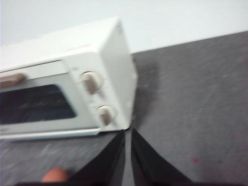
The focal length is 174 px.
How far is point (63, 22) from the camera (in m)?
0.716
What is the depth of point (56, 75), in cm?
30.0
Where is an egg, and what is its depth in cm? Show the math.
Pixel: (55, 175)
Edge pixels: (45, 175), (67, 174)
Size in pixels = √((67 - 45)² + (175 - 174)²) = 22 px
Actual size ≈ 3.8 cm
Depth = focal length × actual size / size in pixels = 174 × 3.8 / 22 = 30.1 cm
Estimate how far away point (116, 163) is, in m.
0.082
